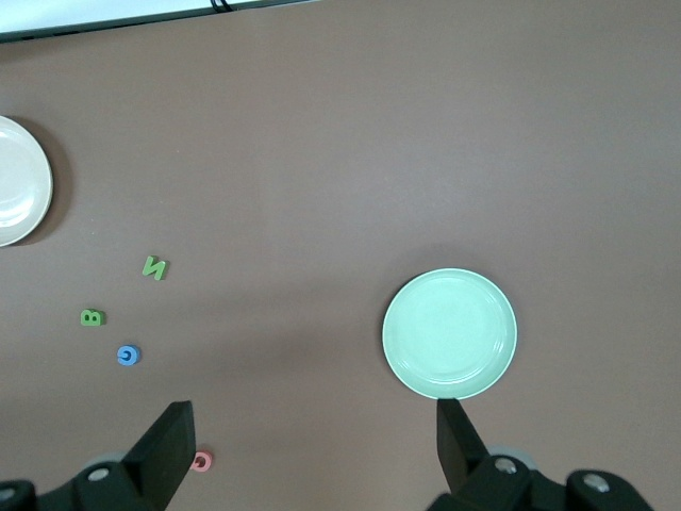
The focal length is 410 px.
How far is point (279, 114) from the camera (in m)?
0.61
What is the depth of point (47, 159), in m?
0.62
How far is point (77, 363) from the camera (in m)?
0.64
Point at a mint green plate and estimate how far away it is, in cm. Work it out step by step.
Position in the image: (450, 330)
Opposite edges: (383, 333), (516, 333)
Apparent size = 516 - 383 = 133 px
Physical size: about 19.7 cm
Depth = focal length * physical size / apparent size = 410 * 19.7 / 133 = 60.7 cm
